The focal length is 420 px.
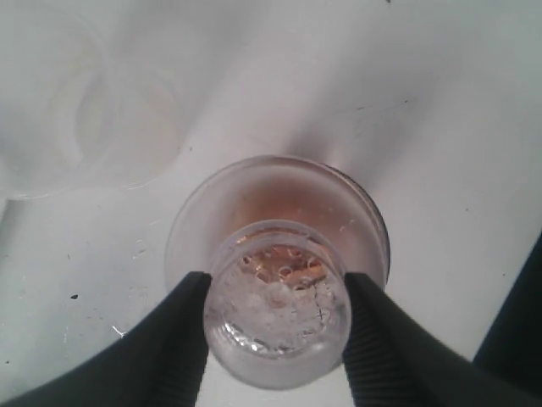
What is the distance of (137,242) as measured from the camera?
0.35 m

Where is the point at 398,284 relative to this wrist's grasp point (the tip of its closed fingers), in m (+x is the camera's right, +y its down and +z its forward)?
(0.099, 0.046, 0.209)

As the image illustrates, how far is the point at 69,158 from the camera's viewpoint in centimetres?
36.1

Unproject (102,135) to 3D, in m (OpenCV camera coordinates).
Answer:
(-0.142, -0.042, 0.356)

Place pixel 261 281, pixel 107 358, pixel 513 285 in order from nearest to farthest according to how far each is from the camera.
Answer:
pixel 107 358, pixel 261 281, pixel 513 285

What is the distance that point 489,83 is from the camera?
32.3 centimetres

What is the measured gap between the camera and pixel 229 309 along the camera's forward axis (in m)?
0.10

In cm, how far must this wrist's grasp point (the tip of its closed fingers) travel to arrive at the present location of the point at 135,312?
26.5

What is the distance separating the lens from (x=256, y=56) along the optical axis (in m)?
0.34

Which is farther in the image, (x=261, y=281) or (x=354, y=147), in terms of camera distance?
(x=354, y=147)

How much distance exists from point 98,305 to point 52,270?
50mm

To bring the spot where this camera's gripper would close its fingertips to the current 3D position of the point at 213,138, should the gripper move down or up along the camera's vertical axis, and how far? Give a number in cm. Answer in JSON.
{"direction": "up", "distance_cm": 7.0}

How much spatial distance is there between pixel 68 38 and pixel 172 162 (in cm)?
14.2

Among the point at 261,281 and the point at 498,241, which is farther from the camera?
the point at 498,241

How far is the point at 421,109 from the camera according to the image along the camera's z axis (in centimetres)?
32.8

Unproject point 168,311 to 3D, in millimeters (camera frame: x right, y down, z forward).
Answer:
(-23, 29, 96)

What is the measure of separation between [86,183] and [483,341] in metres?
0.34

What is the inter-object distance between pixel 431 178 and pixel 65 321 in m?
0.32

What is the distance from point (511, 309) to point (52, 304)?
14.56 inches

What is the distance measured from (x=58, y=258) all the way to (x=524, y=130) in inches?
15.32

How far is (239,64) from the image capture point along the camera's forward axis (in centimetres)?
34.3

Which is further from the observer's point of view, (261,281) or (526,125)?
(526,125)

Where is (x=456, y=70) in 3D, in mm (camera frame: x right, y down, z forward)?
(145, -88, 326)

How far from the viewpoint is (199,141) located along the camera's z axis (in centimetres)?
34.5

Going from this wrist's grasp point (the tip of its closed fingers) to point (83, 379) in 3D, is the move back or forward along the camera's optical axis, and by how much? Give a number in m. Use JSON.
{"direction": "back", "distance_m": 0.048}

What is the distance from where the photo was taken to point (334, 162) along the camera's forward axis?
334mm

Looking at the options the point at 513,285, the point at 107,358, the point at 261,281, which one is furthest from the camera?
the point at 513,285
